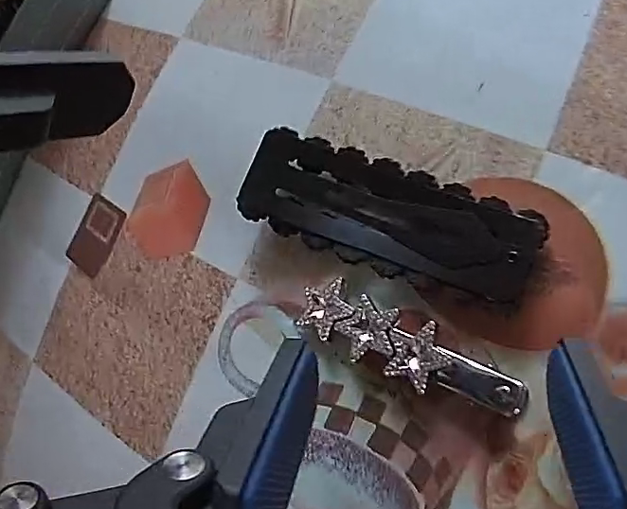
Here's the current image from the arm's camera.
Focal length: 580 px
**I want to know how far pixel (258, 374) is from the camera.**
Roughly 6.3 inches.

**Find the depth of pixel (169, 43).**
Roughly 7.9 inches.

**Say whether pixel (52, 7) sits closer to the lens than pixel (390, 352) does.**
No.

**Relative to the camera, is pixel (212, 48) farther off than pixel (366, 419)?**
Yes.

